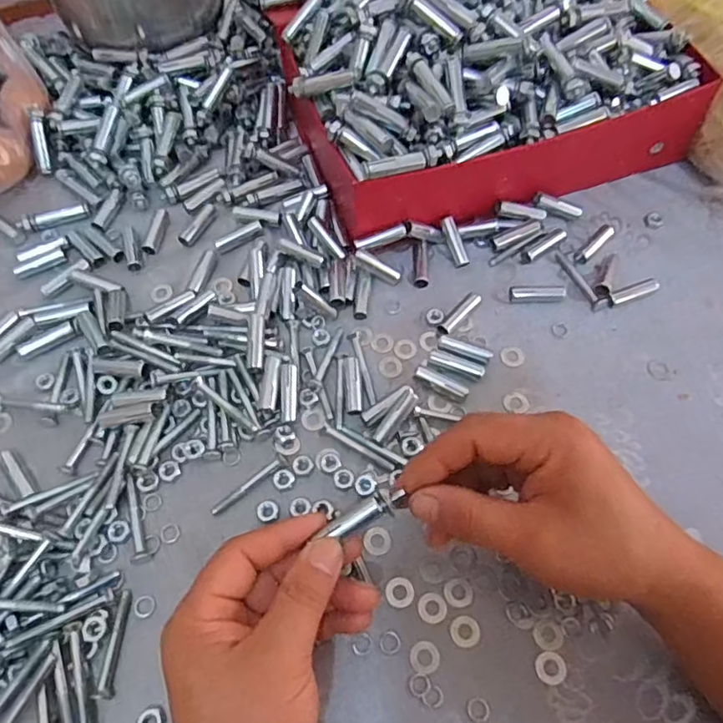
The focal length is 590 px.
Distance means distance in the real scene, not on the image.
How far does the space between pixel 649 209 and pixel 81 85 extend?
19.72 inches

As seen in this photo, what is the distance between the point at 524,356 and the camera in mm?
421

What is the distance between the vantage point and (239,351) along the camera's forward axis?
40.9cm

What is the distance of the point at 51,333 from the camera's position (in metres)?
0.426

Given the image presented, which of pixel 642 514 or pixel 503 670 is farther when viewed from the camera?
pixel 503 670

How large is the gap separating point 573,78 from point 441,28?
0.100 m

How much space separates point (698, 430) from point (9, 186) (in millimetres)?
561

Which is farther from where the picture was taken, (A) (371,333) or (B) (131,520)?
(A) (371,333)

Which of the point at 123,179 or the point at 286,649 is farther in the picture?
the point at 123,179

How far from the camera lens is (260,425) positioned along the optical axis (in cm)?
38.8

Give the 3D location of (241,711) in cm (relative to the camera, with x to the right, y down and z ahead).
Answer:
(-4.9, 14.4, 24.1)

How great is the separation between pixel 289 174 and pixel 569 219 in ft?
0.769

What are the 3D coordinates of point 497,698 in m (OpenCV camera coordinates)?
(0.074, 0.184, 0.321)

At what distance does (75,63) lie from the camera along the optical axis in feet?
1.770

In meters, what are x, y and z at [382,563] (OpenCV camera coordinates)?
(0.013, 0.122, 0.353)

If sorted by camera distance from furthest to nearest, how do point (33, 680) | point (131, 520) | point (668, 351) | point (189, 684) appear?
point (668, 351) > point (131, 520) > point (33, 680) > point (189, 684)

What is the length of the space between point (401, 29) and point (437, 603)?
385 mm

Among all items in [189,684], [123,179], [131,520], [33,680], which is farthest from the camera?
[123,179]

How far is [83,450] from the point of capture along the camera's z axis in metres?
0.386

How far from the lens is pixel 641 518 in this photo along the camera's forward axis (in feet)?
0.887

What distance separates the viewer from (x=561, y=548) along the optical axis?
0.862ft

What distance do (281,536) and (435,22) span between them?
358 millimetres

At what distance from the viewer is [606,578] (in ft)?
0.855
